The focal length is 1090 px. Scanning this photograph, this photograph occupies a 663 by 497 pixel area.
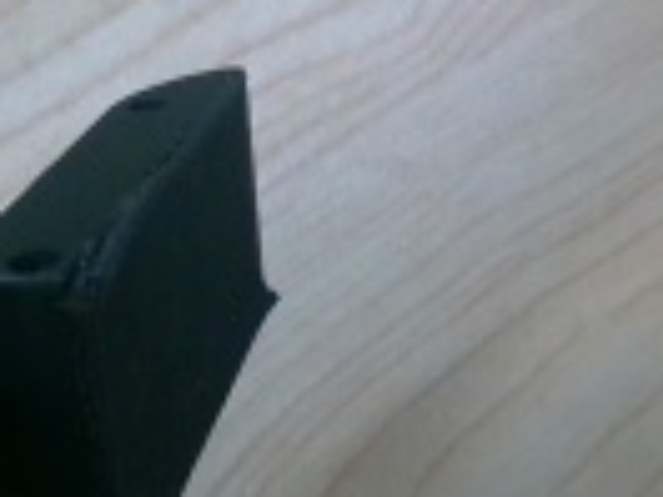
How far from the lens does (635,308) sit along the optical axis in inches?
5.19

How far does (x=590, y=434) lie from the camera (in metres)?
0.127

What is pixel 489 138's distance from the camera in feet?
0.467

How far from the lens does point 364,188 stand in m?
0.141

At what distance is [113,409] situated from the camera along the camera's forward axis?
3.09 inches

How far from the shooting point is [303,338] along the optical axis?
134 mm

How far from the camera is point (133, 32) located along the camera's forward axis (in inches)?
5.99

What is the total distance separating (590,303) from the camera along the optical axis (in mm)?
133

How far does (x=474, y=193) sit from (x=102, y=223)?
6.9cm

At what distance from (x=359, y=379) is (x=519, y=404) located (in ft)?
0.062

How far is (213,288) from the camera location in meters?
0.096

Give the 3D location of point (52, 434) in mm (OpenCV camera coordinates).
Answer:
(-18, 12, 78)

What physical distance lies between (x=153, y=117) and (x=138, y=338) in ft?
0.074

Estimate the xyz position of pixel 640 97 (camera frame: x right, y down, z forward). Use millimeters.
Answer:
(42, -20, 143)

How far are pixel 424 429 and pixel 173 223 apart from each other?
0.052 meters

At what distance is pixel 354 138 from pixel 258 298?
3.0cm

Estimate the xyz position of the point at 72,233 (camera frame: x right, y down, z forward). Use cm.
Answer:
(-1.7, -0.1, 7.9)
